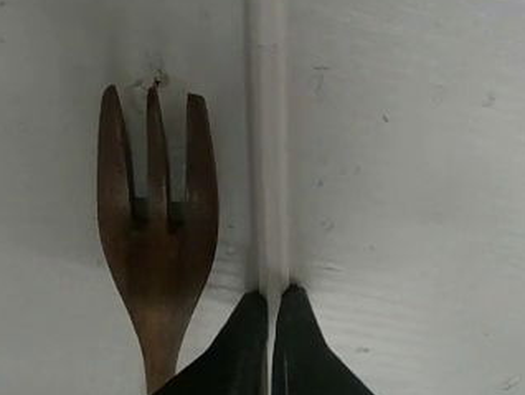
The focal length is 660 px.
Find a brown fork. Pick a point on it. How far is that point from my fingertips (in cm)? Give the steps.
Where the fingertips would meet: pixel (277, 304), depth ≈ 14.9 cm
Brown fork: pixel (159, 243), depth ≈ 13.3 cm
Forward = object depth − fingertip depth = 13.3 − 14.9 = -1.6 cm
Right of the fingertips ≈ -2.3 cm
Down from the fingertips ≈ -1.4 cm
Straight-line distance = √(forward² + right² + down²) = √((-1.6)² + (-2.3)² + (-1.4)²) = 3.1 cm
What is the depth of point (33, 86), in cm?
11.5
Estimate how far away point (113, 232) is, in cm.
13.1
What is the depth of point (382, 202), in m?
0.133
